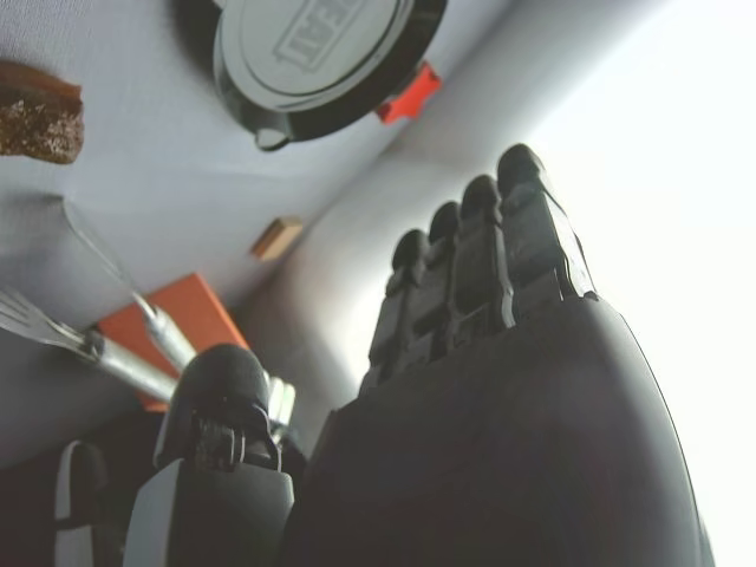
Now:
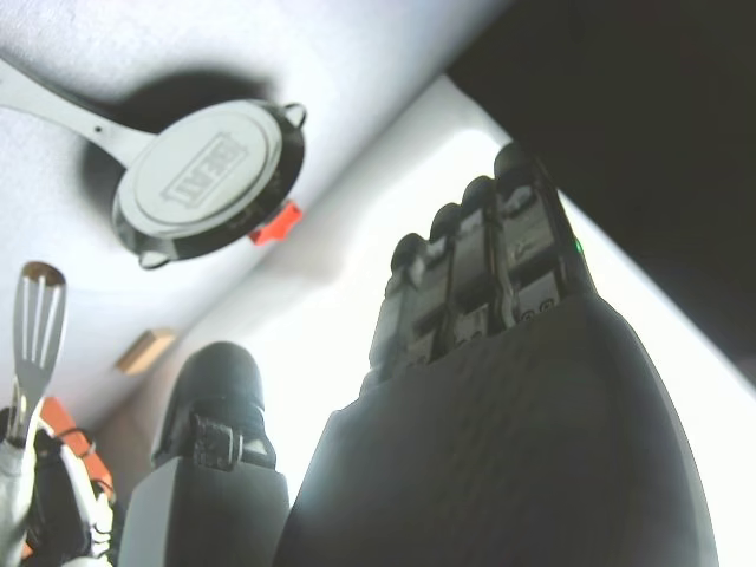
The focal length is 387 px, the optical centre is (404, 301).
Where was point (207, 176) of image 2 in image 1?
[325, 26]
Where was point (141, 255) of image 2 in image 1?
[256, 133]
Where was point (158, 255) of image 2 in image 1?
[276, 134]
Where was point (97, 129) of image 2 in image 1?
out of view
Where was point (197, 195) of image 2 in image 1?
[315, 54]
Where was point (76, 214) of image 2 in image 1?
[180, 79]
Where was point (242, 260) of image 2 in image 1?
[370, 142]
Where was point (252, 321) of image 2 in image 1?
[377, 215]
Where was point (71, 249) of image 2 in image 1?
[184, 124]
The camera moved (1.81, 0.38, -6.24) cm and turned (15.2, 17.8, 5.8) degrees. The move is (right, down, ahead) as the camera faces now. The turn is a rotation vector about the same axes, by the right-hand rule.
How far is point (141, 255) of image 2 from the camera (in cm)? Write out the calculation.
In image 1: (256, 133)
Lens distortion: small
Corrected for the turn = (256, 133) rotated by (-15.2, -17.8, -5.8) degrees = (99, 249)
Parallax in x = 99 − 141 = -42 px
Pixels from centre = 99 − 404 = -305 px
Depth = (focal length × move right − pixels from centre × move ahead) / parallax = (387 × 1.81 − (-305) × (-6.24)) / (-42) = (700.47 − 1903.2) / (-42) = -1202.73 / (-42) = 28.6 cm
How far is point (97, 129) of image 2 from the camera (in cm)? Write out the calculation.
In image 1: out of view, so can't triangulate
Estimated depth ≈ 19.2 cm
